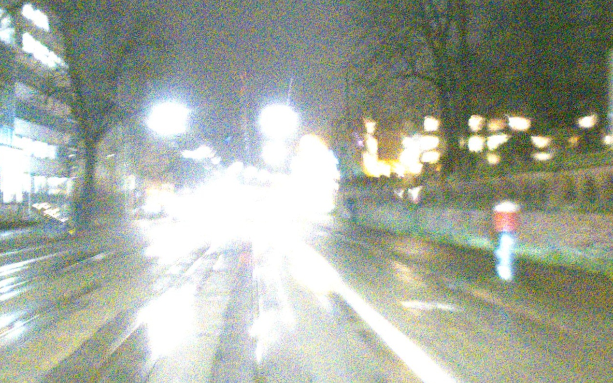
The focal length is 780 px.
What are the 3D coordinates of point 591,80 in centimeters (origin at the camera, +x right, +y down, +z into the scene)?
(1004, -372, 2796)

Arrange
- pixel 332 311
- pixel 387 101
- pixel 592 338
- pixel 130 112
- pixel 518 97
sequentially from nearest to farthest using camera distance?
pixel 592 338 < pixel 332 311 < pixel 518 97 < pixel 130 112 < pixel 387 101

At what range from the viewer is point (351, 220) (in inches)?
1856

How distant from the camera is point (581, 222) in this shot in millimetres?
16109

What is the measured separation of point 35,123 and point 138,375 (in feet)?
240

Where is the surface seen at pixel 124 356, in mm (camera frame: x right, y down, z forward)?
(-1783, 1540, 7557)

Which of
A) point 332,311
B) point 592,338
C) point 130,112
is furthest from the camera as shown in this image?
point 130,112

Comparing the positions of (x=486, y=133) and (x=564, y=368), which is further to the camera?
(x=486, y=133)

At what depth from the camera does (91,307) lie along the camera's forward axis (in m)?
11.0

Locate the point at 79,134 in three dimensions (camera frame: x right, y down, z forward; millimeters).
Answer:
(-12523, -2975, 42661)

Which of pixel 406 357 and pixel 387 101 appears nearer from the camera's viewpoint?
pixel 406 357

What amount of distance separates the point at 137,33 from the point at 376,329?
36.7 meters

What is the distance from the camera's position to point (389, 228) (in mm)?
38079

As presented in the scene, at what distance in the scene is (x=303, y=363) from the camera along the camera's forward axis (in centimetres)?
740

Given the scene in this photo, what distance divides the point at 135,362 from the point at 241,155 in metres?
53.8

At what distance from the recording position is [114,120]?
4255 centimetres

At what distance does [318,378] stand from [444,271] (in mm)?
10440

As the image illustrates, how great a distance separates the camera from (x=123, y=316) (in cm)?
1041

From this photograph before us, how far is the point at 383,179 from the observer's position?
41790mm

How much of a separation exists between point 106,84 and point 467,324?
108 feet

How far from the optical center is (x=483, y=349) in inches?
325

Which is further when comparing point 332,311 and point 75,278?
point 75,278

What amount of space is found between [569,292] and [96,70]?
32.4 m
